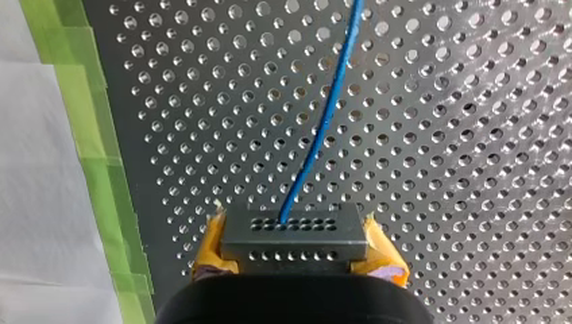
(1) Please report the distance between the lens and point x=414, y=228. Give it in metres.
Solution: 0.343 metres
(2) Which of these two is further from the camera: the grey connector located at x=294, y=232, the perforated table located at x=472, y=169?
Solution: the perforated table
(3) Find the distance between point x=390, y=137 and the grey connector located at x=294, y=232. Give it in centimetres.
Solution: 21.4 centimetres
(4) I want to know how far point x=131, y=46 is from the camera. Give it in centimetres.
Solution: 30.7 centimetres
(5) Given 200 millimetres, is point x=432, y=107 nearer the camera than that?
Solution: no
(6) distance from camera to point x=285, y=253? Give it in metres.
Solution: 0.113 metres
